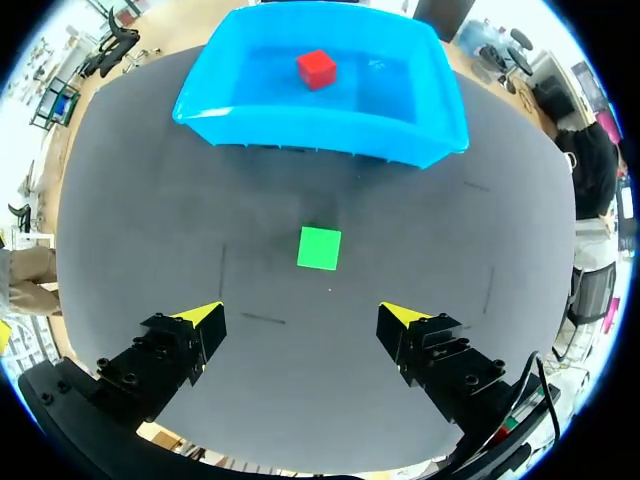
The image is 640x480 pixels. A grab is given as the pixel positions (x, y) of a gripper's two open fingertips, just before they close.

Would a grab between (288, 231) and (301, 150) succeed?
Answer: No

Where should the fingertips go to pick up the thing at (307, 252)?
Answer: [[288, 242], [348, 251]]

